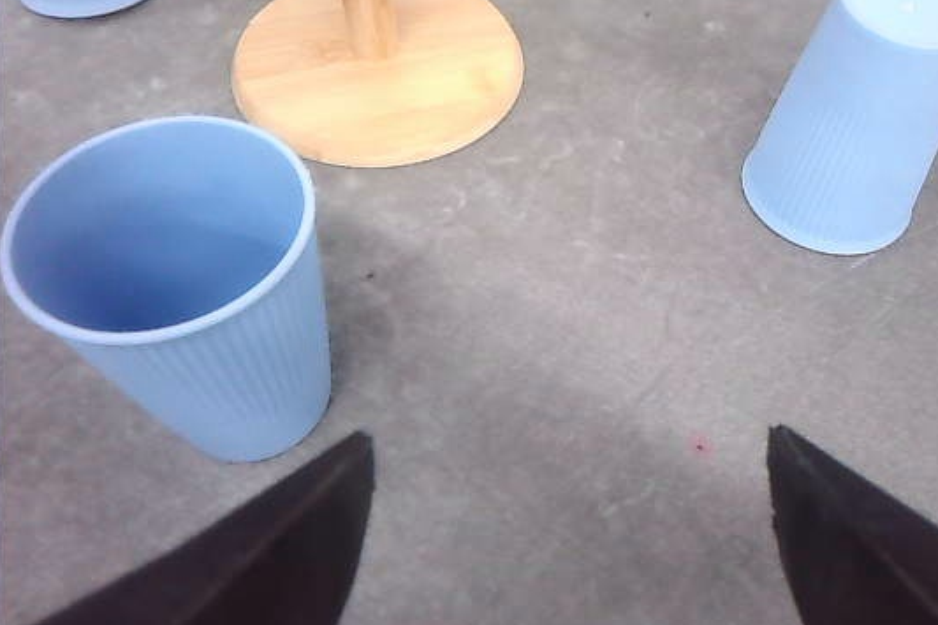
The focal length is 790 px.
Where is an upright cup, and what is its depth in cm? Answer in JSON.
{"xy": [178, 287], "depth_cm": 28.8}
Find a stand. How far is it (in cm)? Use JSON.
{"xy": [377, 66], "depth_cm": 41.2}
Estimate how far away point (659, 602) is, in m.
0.275
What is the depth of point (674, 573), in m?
0.282
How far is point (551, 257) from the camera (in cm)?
36.3
